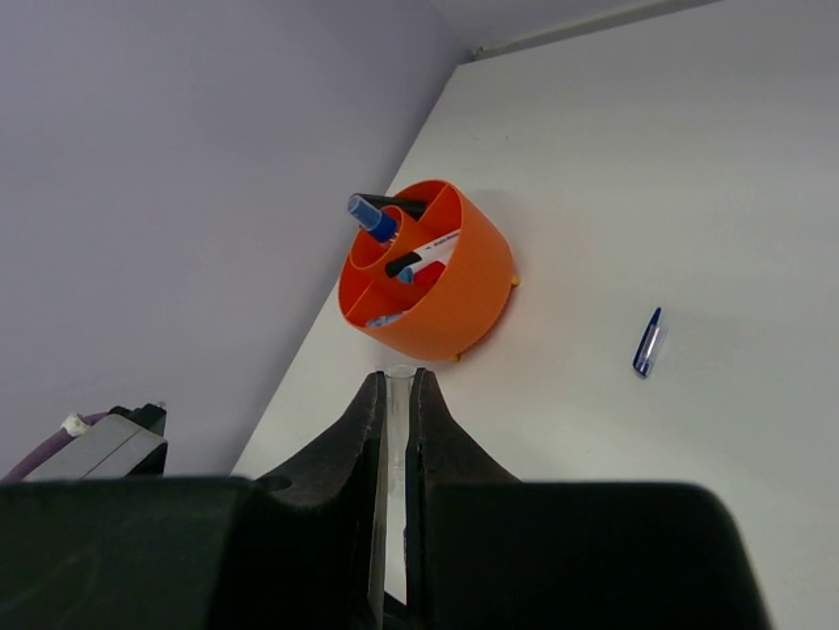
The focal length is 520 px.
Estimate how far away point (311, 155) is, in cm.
66.4
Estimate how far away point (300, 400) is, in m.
0.62
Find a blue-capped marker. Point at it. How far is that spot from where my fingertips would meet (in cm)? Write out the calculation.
Where the fingertips would meet: pixel (403, 386), depth ≈ 14.9 cm
Blue-capped marker: pixel (380, 226), depth ≈ 41.2 cm
Forward = object depth - fingertip depth = 41.2 - 14.9 = 26.3 cm
Right of the fingertips ≈ -2.7 cm
Down from the fingertips ≈ -9.2 cm
Straight-line distance = sqrt(forward^2 + right^2 + down^2) = sqrt(26.3^2 + (-2.7)^2 + (-9.2)^2) = 28.0 cm
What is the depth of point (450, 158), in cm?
63.8
